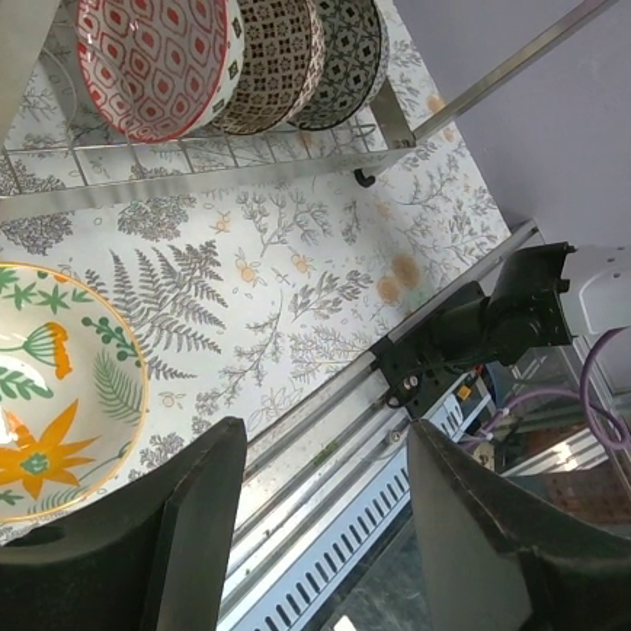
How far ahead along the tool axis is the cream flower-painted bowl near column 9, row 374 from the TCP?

approximately 10.6 centimeters

